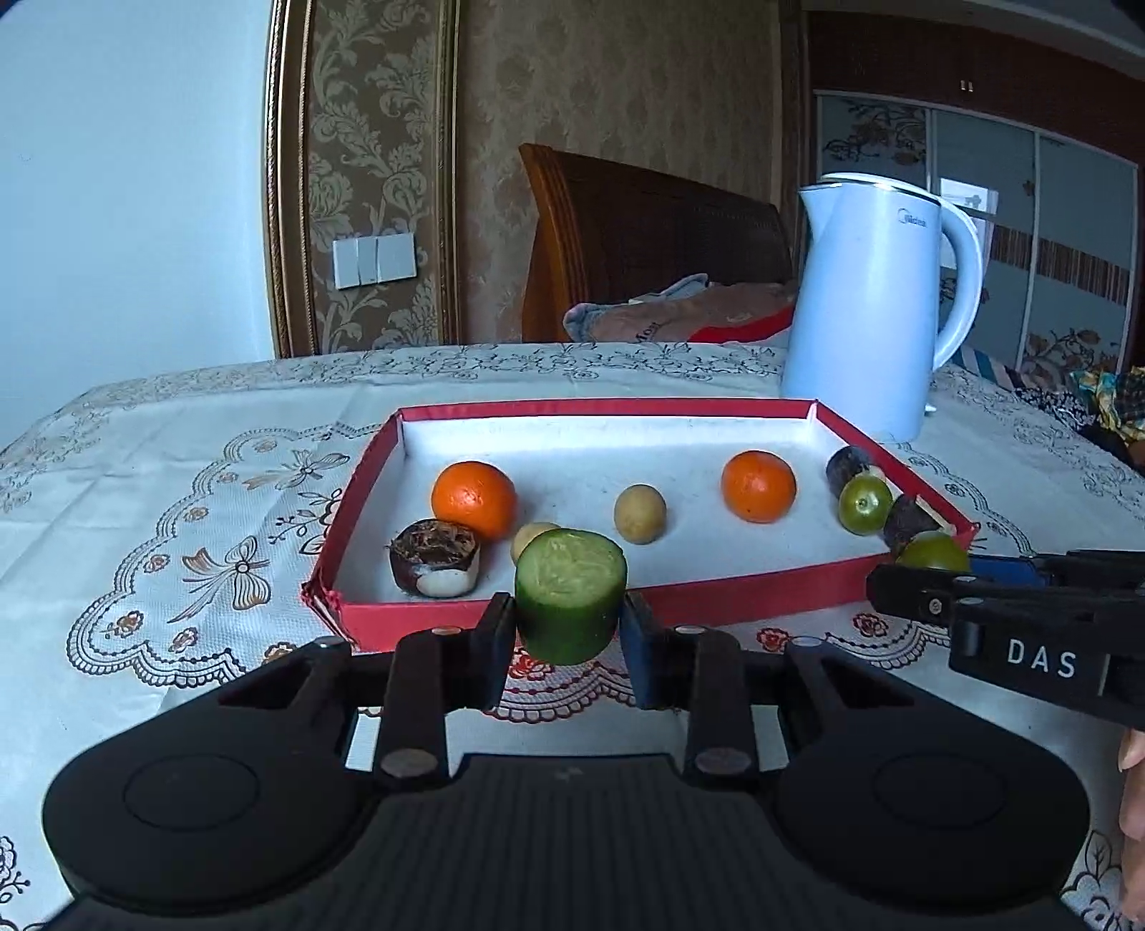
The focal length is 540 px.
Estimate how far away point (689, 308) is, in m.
1.311
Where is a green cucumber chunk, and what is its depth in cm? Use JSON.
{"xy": [570, 573], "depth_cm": 14.6}
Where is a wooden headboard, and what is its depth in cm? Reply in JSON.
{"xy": [617, 230], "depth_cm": 132.8}
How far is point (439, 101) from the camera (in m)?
0.860
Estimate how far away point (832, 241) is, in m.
0.391
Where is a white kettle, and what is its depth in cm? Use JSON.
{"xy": [864, 347], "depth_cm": 39.9}
